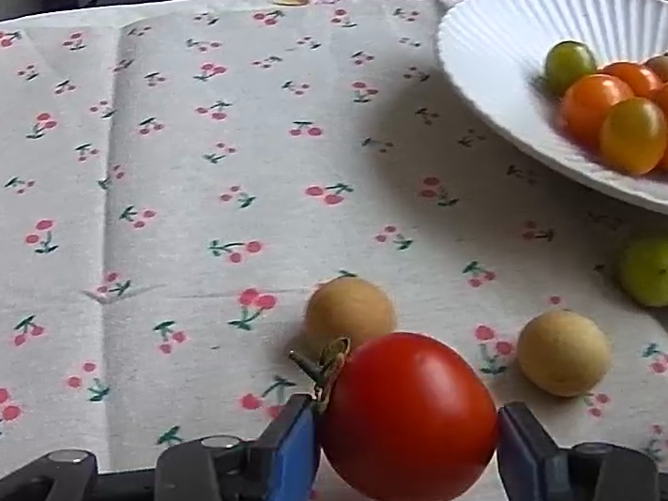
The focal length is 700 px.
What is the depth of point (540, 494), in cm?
10.4
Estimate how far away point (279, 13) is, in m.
0.372
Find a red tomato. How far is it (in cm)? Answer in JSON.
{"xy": [410, 417], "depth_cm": 13.5}
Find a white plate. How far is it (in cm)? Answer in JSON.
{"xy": [493, 41], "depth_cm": 31.7}
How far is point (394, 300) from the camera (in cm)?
22.7
